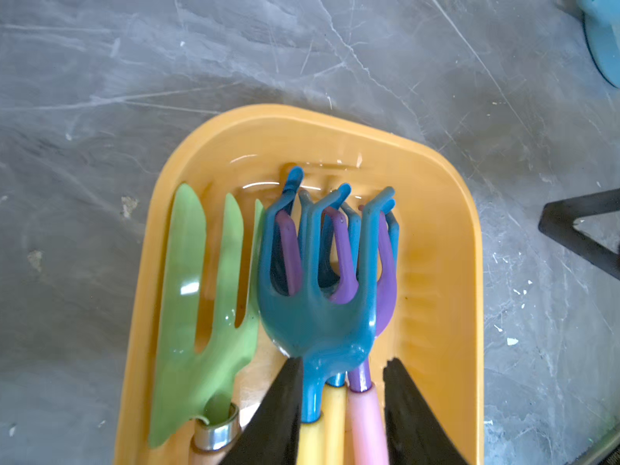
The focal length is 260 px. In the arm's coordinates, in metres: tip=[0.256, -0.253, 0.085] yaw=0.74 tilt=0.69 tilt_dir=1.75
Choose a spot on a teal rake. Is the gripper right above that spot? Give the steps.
Teal rake: at (319, 318)
Going straight down, the gripper lands at: (319, 351)
Offset right in the picture: about 0.002 m
Offset up in the picture: about 0.013 m
Picture right, in the arm's axes = (cos(yaw), sin(yaw)) = (cos(0.74), sin(0.74)) = (0.738, 0.674)
Picture up, in the arm's axes = (-sin(yaw), cos(yaw)) = (-0.674, 0.738)
Move = offset right * picture right + offset up * picture up = 0.002 * (0.738, 0.674) + 0.013 * (-0.674, 0.738) = (-0.007, 0.011) m
Goal = tip + move = (0.256, -0.253) + (-0.007, 0.011) = (0.249, -0.242) m
Length of the move = sqrt((-0.007)^2 + 0.011^2) = 0.013 m
Lined up (within 0.02 m)? 0.013 < 0.02, so yes
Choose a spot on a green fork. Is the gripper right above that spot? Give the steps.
Green fork: at (190, 306)
Going straight down, the gripper lands at: (319, 351)
Offset right in the picture: about -0.051 m
Offset up in the picture: about 0.021 m
Picture right, in the arm's axes = (cos(yaw), sin(yaw)) = (cos(0.74), sin(0.74)) = (0.738, 0.674)
Picture up, in the arm's axes = (-sin(yaw), cos(yaw)) = (-0.674, 0.738)
Move = offset right * picture right + offset up * picture up = -0.051 * (0.738, 0.674) + 0.021 * (-0.674, 0.738) = (-0.052, -0.019) m
Goal = tip + move = (0.256, -0.253) + (-0.052, -0.019) = (0.204, -0.272) m
Length of the move = sqrt((-0.052)^2 + (-0.019)^2) = 0.055 m
Lined up (within 0.02 m)? 0.055 >= 0.02, so no
